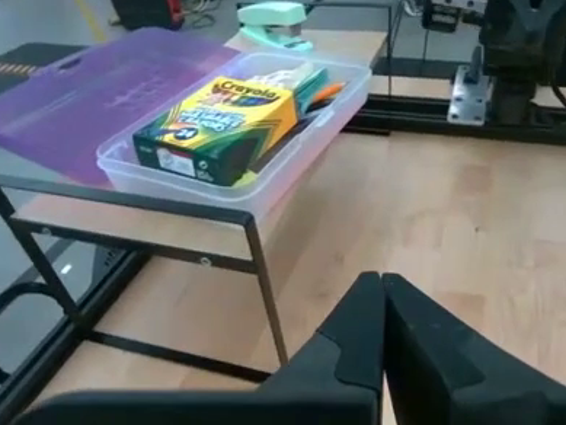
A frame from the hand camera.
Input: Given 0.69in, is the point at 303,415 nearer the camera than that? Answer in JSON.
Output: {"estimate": false}
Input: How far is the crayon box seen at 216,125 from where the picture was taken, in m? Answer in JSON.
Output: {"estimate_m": 0.329}
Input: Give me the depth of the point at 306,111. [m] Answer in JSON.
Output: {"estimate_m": 0.403}
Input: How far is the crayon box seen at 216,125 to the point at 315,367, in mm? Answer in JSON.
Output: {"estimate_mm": 281}
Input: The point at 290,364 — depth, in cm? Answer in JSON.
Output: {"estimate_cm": 6.6}
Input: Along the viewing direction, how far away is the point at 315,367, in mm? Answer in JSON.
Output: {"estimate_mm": 64}
